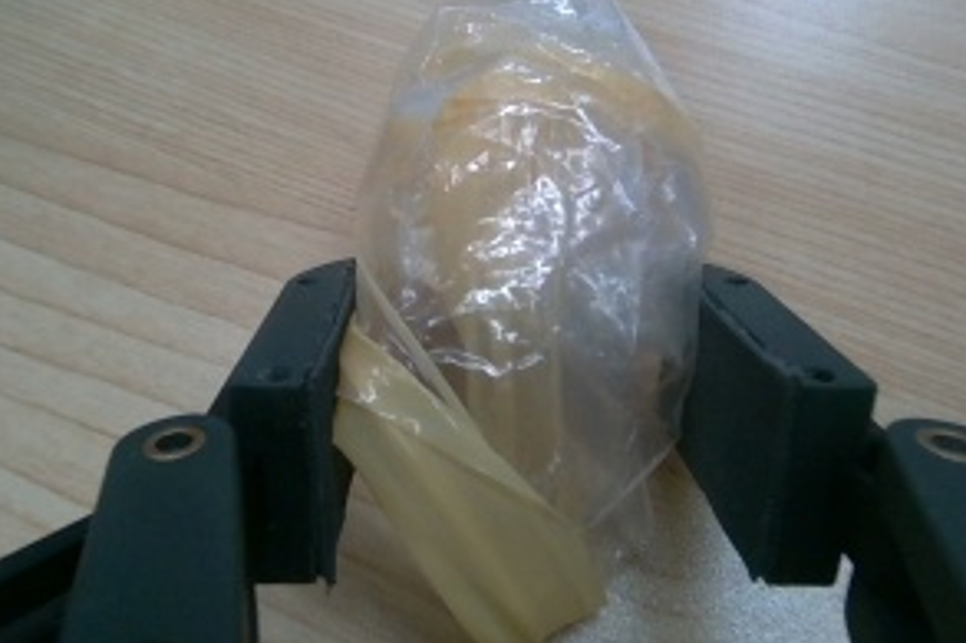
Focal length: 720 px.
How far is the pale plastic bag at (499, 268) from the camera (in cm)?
8.1
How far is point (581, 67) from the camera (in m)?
0.089
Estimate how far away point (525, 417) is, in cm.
7.1
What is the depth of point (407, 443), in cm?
6.7
